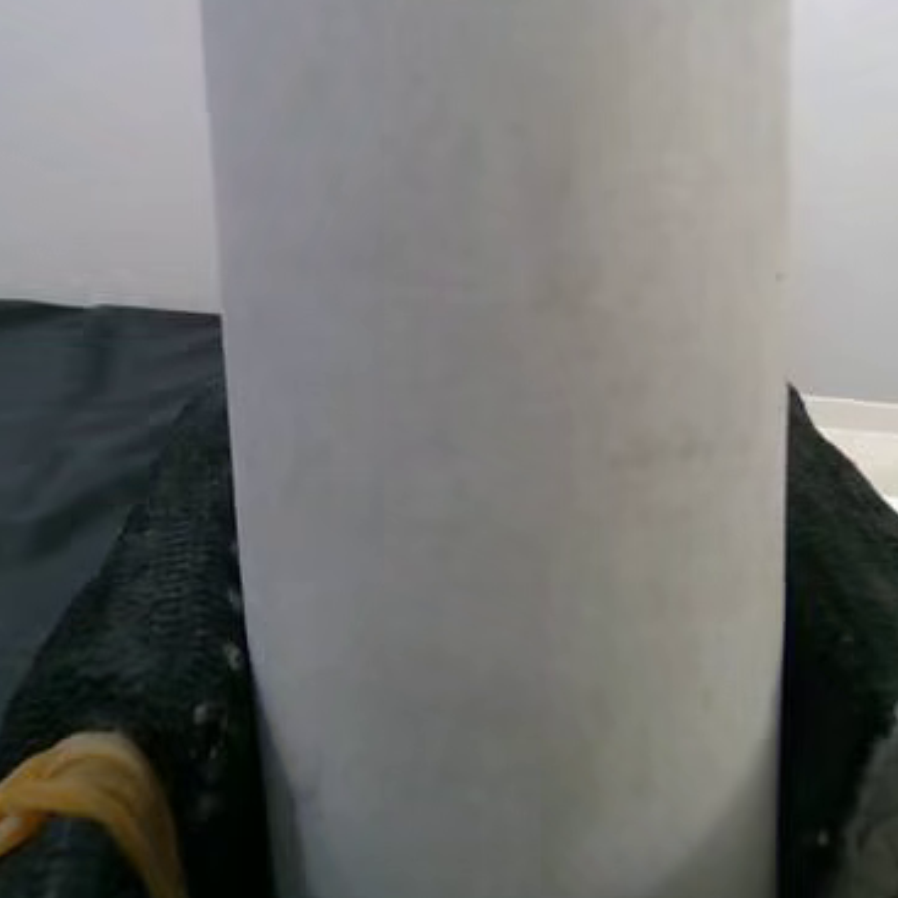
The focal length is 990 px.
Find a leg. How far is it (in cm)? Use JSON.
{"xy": [493, 360], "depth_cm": 5.3}
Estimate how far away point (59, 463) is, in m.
0.45
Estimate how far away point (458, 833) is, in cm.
5.5
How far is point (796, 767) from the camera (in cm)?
6.2
